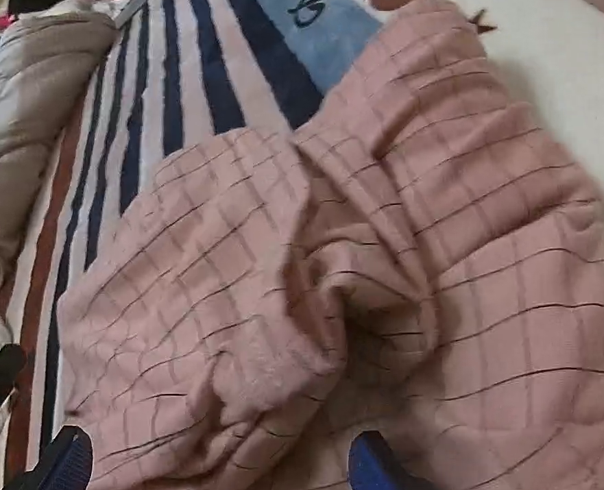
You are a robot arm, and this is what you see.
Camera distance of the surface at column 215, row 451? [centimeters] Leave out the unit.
12.8
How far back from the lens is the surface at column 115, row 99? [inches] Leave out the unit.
25.4
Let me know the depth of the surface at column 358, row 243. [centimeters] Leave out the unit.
12.7
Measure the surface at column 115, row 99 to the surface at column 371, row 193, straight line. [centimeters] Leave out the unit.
64.9
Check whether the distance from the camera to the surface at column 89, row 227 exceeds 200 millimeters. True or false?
True.
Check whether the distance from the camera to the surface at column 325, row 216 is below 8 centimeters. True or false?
False.
